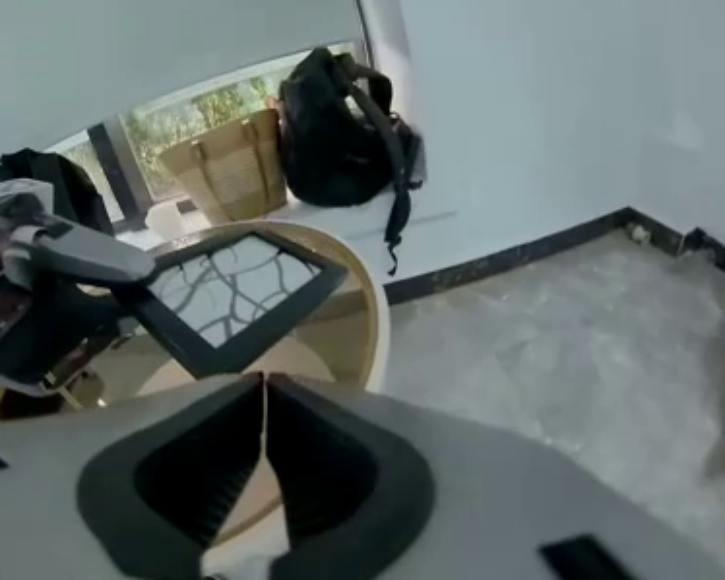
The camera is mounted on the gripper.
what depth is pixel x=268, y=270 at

Roughly 23.1cm.

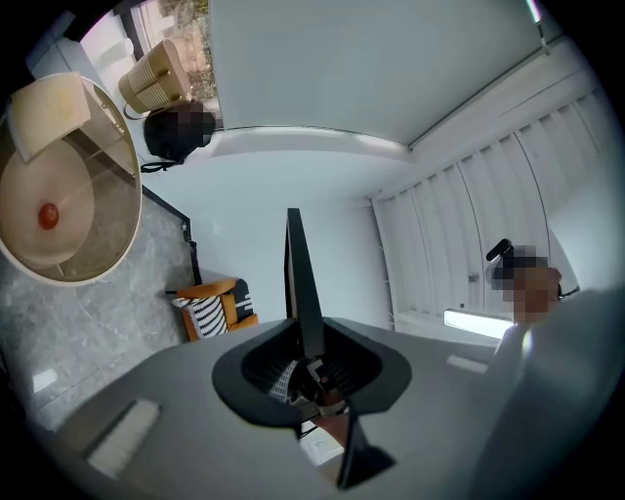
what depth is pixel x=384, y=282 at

Roughly 217.1cm.

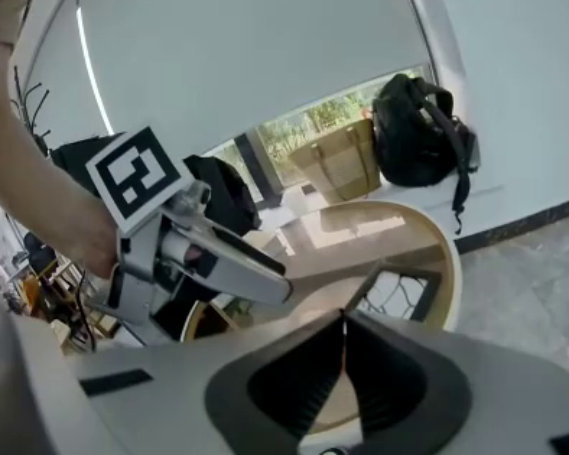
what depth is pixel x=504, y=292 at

Roughly 48.7cm.

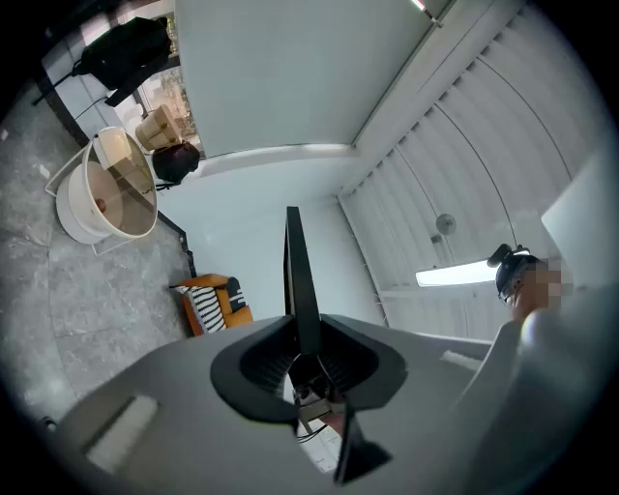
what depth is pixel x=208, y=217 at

Roughly 167.3cm.

